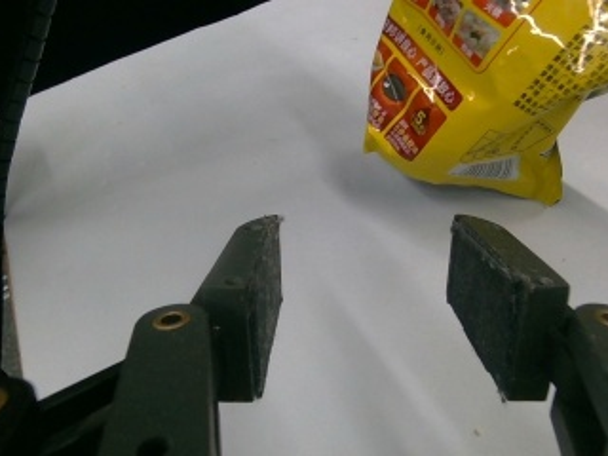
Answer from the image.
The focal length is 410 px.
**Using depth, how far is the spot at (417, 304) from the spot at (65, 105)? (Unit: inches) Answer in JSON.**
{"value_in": 11.9}

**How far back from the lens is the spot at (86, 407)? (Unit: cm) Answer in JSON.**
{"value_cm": 6.4}

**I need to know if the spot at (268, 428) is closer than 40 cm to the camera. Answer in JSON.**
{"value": true}

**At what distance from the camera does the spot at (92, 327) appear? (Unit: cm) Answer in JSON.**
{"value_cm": 19.7}

